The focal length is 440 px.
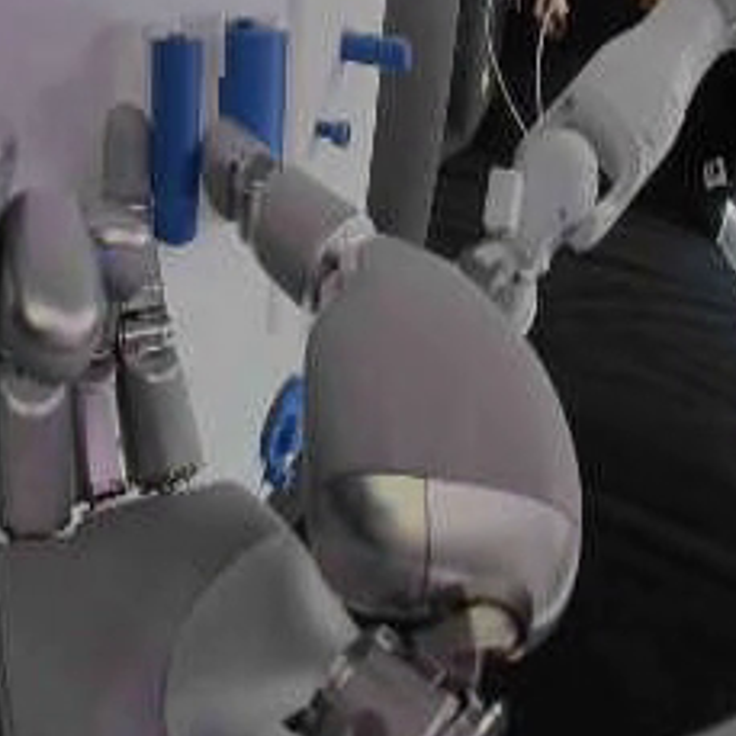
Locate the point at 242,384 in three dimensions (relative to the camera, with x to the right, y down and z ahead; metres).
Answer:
(-0.074, 0.009, 0.254)

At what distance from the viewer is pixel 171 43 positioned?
0.315 feet

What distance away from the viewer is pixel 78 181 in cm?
10.3

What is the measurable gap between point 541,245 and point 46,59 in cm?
43.0

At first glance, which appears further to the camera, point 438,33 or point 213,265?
point 438,33

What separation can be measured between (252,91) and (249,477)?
238 mm

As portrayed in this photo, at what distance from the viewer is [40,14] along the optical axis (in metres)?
0.071

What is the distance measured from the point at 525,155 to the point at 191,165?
0.374 metres

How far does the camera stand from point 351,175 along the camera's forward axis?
0.319 m

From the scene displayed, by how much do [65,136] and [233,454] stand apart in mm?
209

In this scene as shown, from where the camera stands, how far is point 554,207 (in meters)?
0.397

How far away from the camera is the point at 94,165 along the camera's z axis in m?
0.106

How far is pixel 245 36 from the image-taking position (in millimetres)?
121

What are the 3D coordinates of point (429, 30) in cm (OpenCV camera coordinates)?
(9.2, -30.3, 45.0)

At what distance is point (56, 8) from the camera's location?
7.4 centimetres

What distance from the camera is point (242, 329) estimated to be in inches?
9.14

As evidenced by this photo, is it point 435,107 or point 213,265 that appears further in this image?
point 435,107

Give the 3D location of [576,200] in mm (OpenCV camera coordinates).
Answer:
(201, -110, 384)

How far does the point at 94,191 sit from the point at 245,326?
0.416 feet

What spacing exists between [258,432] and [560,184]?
0.319m
